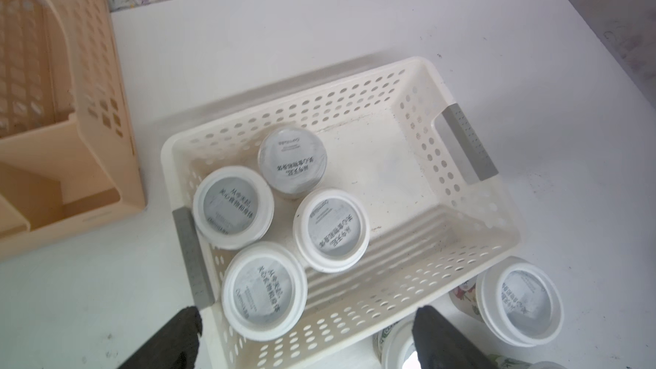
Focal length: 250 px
<question>What's the sideways correction so the jaws line up with the peach slatted file organizer at (50, 178), in centimeters? No need to be exact. Write numbers in words.</question>
<answer>Left by twenty-eight centimetres</answer>
<question>Estimate how much forward motion is left before the fingertips come level with the peach slatted file organizer at (50, 178). Use centimeters. No need to be exact. Write numbers in words.</question>
<answer>Seventeen centimetres</answer>
<question>Looking down the gripper's axis, how far ahead of the tips is the yogurt cup at (511, 297), in centimeters? No need to be exact. Write numbers in words.</question>
<answer>Ten centimetres</answer>
<question>How far would the fingers have to move in a straight line to touch the white basket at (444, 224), in centimeters? No need to be exact. Write numbers in words.</question>
<answer>Twenty-seven centimetres</answer>
<question>In the left-right direction, how far is the yogurt cup at (511, 297) from the fingers, in centimeters? No need to be exact. Write numbers in words.</question>
<answer>Right by nineteen centimetres</answer>
